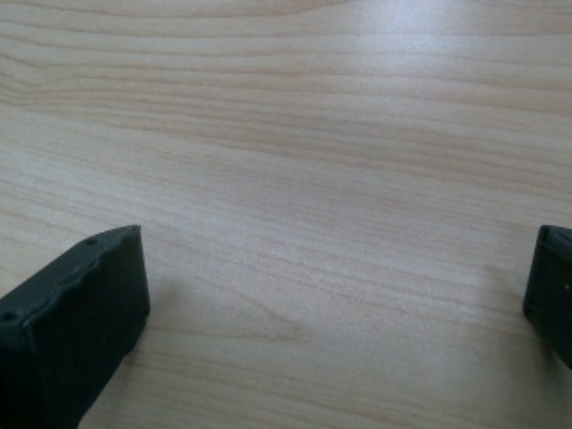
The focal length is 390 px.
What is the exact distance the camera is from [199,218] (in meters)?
0.110

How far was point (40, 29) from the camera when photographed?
14.8 centimetres

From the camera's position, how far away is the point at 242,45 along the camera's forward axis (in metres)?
0.140

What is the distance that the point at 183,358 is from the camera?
0.094 metres

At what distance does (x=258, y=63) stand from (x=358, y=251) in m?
0.076

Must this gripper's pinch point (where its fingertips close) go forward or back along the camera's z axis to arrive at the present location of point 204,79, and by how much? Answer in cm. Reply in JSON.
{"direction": "forward", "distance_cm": 2.1}

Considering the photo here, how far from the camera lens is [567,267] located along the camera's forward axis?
0.070m

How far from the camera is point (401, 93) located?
0.127m

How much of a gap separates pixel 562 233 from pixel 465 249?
0.029 meters

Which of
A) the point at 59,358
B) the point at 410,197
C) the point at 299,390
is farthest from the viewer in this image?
the point at 410,197

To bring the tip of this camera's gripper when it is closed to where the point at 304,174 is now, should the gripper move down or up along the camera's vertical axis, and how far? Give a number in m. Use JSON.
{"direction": "up", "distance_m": 0.018}

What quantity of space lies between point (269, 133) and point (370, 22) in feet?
0.205

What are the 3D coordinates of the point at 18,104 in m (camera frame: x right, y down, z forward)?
(-0.088, -0.036, 0.132)

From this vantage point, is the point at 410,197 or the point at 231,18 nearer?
the point at 410,197

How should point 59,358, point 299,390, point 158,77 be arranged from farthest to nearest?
point 158,77, point 299,390, point 59,358

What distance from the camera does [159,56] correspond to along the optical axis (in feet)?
0.456

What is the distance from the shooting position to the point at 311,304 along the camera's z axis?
98 millimetres

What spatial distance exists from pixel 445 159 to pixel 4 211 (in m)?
0.129

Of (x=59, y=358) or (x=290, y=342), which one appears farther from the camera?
(x=290, y=342)

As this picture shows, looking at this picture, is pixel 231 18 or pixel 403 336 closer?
pixel 403 336

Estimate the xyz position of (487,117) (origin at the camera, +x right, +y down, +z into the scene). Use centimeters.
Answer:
(6.5, -3.1, 12.1)

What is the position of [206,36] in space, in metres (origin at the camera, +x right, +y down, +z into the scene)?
(-0.029, -0.065, 0.143)

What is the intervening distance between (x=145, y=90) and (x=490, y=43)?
0.122 metres

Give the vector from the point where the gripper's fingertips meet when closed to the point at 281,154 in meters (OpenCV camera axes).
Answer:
(-0.015, -0.025, 0.006)

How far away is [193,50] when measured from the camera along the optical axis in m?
0.139

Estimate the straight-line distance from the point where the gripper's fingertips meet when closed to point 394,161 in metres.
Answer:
0.029
